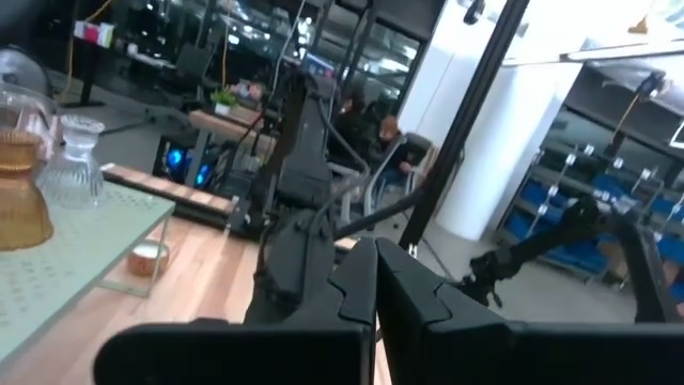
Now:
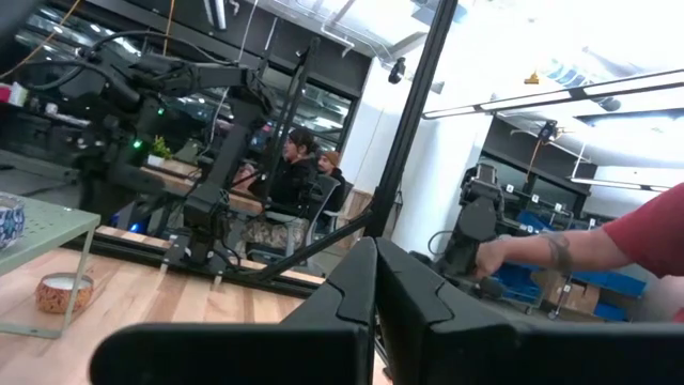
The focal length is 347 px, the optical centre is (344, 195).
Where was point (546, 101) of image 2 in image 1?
[652, 53]
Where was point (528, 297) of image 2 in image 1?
[591, 267]
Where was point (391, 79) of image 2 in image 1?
[467, 20]
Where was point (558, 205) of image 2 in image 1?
[646, 172]
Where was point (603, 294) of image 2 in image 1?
[683, 273]
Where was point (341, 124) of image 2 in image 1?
[407, 67]
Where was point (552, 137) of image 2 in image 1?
[654, 92]
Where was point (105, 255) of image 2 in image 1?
[177, 216]
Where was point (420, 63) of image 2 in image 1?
[493, 37]
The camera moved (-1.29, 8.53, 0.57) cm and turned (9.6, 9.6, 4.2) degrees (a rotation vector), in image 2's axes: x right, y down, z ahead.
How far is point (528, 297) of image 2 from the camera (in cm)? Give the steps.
Match in image 1: (591, 267)
Lens distortion: small
With the camera's turn undone = (591, 267) rotated by (-9.6, -9.6, -4.2) degrees = (527, 304)
Parallax in y = 304 - 297 = 7 px, too small to triangulate
Depth by eye ~ 493.9 cm
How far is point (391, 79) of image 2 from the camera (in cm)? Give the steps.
Match in image 1: (467, 20)
Lens distortion: small
With the camera's turn undone = (467, 20) rotated by (-9.6, -9.6, -4.2) degrees = (389, 88)
Parallax in y = 88 - 79 = 9 px, too small to triangulate
Depth by eye ~ 462.5 cm
